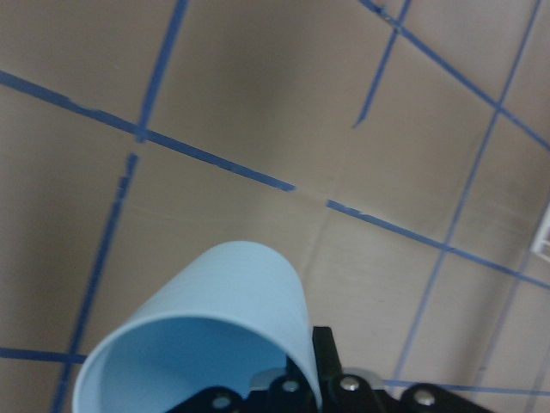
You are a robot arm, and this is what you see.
1. I'd like to know which is nearer the camera: the spot at pixel <325, 143> or the spot at pixel <376, 292>.
the spot at pixel <325, 143>
2. depth check: the spot at pixel <251, 161> vs the spot at pixel <303, 373>, which is farther
the spot at pixel <251, 161>
3. For this image, determine the depth of the spot at pixel <359, 311>. (Unit: centimetres) Roughly is fine. Don't use digits.
fifty-eight centimetres
4. Depth to the spot at pixel <39, 269>, please. (Unit: centimetres) Roughly is fine. Don't use digits.
thirty-seven centimetres
5. So how far is the spot at pixel <325, 143> from the spot at pixel <39, 269> (centimetres)? Roughly is fine. Don't use digits.
thirty-three centimetres
